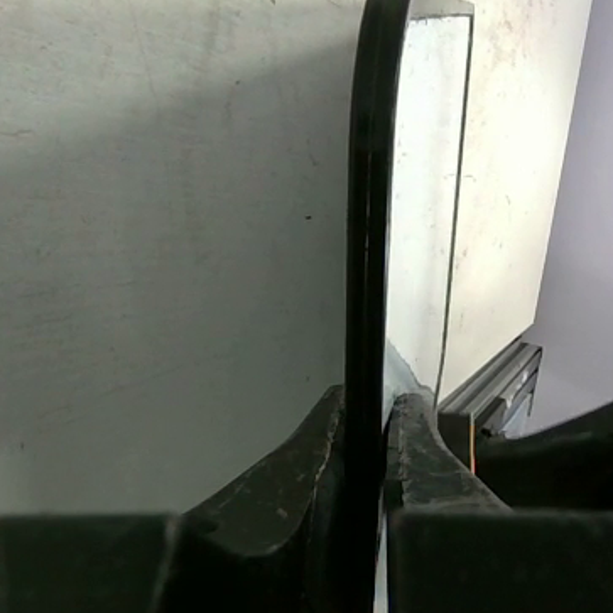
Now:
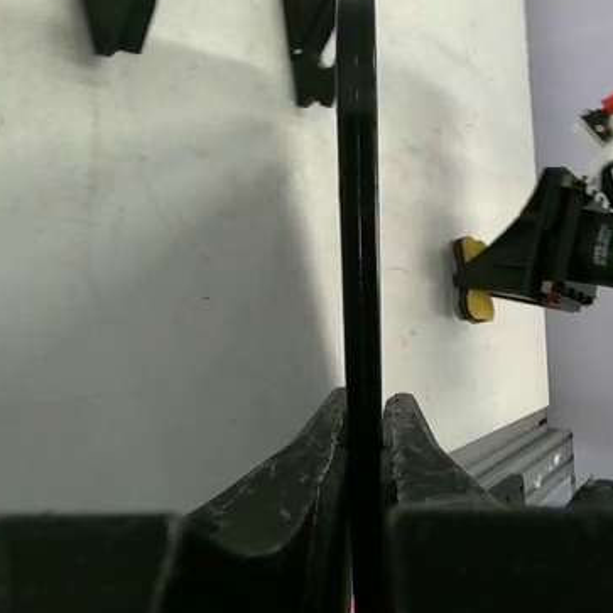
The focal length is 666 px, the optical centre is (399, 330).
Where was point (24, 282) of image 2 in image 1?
[107, 197]
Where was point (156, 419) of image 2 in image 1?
[235, 387]
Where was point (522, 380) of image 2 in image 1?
[519, 303]
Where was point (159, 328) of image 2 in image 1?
[255, 261]
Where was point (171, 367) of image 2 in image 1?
[259, 314]
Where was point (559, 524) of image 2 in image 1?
on the gripper
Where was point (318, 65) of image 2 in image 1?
out of view
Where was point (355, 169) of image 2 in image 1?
moved
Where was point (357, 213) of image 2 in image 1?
moved
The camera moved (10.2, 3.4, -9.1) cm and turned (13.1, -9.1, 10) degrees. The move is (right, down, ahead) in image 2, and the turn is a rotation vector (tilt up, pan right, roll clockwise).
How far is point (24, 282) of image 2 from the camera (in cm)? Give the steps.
In image 1: (107, 197)
Lens distortion: small
Corrected for the turn = (107, 197) rotated by (-13.1, 9.1, -10) degrees = (224, 394)
Shift in x = 224 − 24 = 200 px
Pixels from centre = 224 − 399 = -175 px
Depth = (focal length × move right − pixels from centre × move ahead) / shift = (666 × 10.2 − (-175) × (-9.1)) / 200 = (6793.2 − 1592.5) / 200 = 5200.7 / 200 = 26.0 cm
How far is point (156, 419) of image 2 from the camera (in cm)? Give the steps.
In image 1: (235, 387)
Lens distortion: small
Corrected for the turn = (235, 387) rotated by (-13.1, 9.1, -10) degrees = (364, 562)
Shift in x = 364 − 156 = 208 px
Pixels from centre = 364 − 399 = -35 px
Depth = (focal length × move right − pixels from centre × move ahead) / shift = (666 × 10.2 − (-35) × (-9.1)) / 208 = (6793.2 − 318.5) / 208 = 6474.7 / 208 = 31.1 cm
